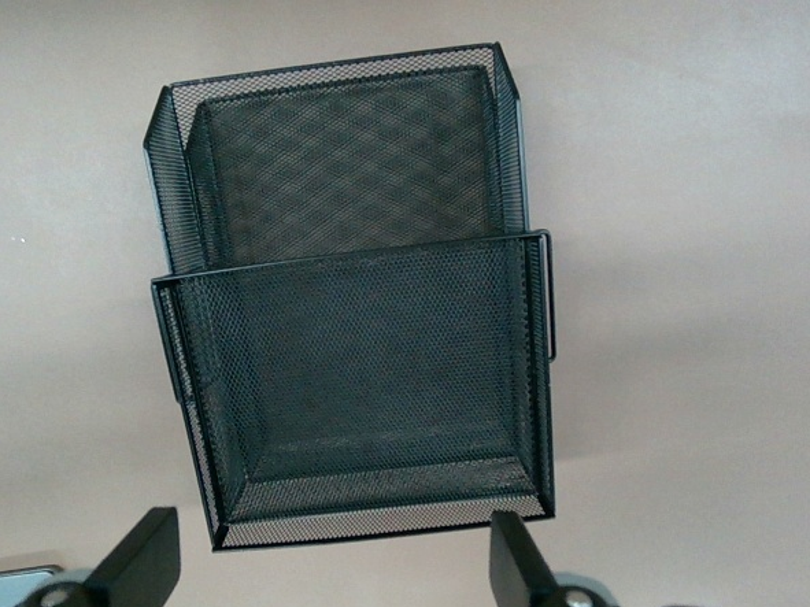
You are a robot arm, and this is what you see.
Looking at this frame, how far are the fingertips from the basket near (358, 370)?
Answer: About 13.2 in.
